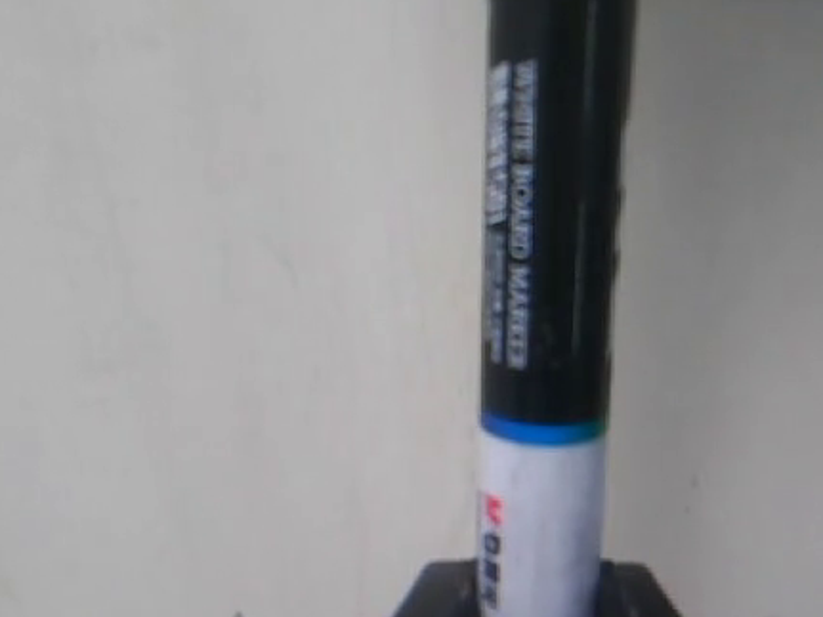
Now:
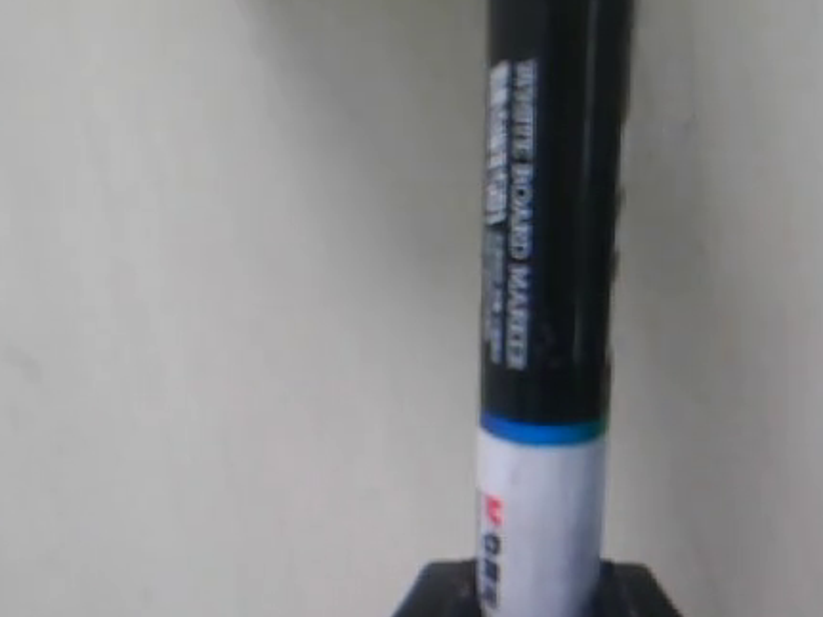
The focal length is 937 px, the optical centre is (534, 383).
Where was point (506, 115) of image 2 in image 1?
moved
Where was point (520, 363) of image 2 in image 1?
moved
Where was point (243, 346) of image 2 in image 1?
out of view
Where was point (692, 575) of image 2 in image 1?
out of view
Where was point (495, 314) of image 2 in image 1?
moved
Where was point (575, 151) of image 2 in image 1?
moved
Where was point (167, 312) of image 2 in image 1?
out of view
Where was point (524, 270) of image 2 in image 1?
moved
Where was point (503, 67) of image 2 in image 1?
moved
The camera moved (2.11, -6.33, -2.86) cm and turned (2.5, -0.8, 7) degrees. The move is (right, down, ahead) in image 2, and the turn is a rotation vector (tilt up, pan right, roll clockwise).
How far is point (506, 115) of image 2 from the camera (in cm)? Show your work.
Match in image 1: it moved, so can't triangulate
Estimated depth ≈ 8.7 cm
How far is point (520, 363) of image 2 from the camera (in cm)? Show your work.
Match in image 1: it moved, so can't triangulate
Estimated depth ≈ 9.2 cm
